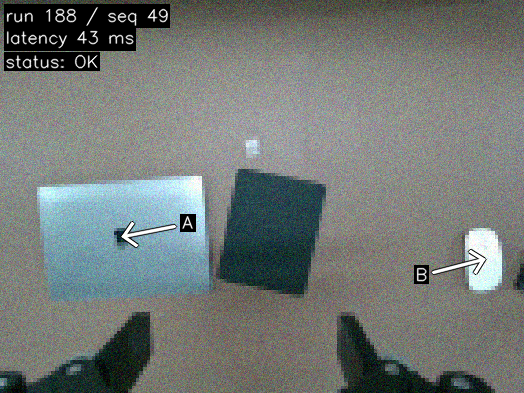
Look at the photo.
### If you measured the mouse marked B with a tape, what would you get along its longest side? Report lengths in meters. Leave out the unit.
0.112

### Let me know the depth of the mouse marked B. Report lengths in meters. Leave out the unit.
0.545

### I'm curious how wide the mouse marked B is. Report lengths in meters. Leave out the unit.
0.062

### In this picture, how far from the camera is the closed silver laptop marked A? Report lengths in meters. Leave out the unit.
0.568

